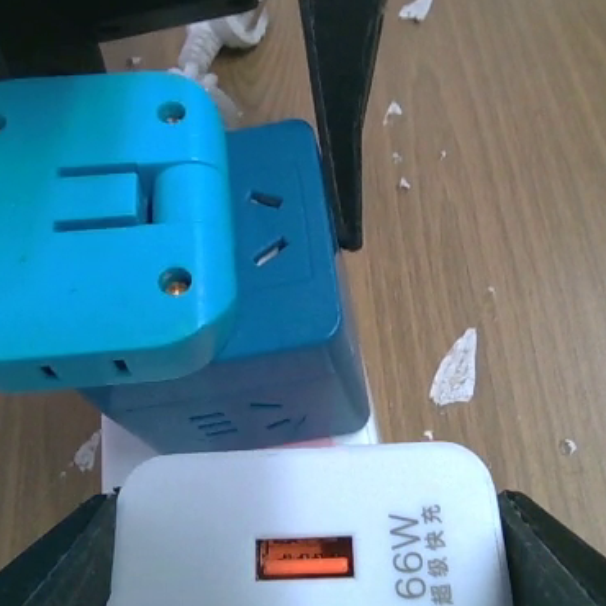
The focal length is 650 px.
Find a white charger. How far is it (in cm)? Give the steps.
Location: (348, 564)
Edges: (113, 575), (505, 560)
Apparent size = √((505 - 113)² + (575 - 560)²) = 392 px
True size ≈ 4.9 cm
Depth = focal length · true size / apparent size = 650 · 4.9 / 392 = 8.1 cm
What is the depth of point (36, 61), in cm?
14.5
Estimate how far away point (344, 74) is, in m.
0.140
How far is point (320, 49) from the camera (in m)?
0.135
